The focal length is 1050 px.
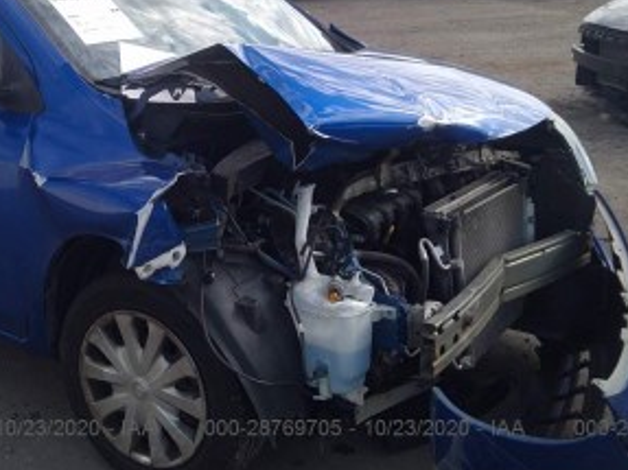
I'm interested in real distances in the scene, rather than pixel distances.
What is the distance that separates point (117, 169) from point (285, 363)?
76 cm

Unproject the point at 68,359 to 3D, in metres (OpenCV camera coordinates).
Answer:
(-0.80, 0.41, 3.40)

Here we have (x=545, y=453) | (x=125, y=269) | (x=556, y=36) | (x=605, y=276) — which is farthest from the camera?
(x=556, y=36)

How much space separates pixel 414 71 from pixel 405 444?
131 centimetres

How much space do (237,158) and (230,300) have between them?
43 cm

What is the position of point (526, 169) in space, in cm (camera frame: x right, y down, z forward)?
(75, -24, 384)

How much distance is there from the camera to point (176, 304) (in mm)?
3066

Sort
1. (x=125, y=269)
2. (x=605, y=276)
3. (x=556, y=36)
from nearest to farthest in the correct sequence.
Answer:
(x=125, y=269) → (x=605, y=276) → (x=556, y=36)

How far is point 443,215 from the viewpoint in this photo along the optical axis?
325 cm

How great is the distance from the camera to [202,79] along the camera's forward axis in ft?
10.5

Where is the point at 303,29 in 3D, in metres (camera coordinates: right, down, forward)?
(-0.05, -0.88, 4.48)

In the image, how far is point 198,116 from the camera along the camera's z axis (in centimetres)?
317

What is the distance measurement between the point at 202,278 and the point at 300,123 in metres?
0.54

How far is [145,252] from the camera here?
2965 mm

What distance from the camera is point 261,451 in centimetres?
358

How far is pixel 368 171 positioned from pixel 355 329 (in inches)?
23.8

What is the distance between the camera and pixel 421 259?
10.9 ft

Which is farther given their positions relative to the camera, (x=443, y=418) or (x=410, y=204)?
(x=410, y=204)

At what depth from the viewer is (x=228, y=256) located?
10.3 feet

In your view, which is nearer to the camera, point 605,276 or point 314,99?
point 314,99

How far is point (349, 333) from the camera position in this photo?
2.99m

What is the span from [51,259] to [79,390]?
45 centimetres

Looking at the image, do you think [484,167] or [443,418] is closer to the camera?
[443,418]
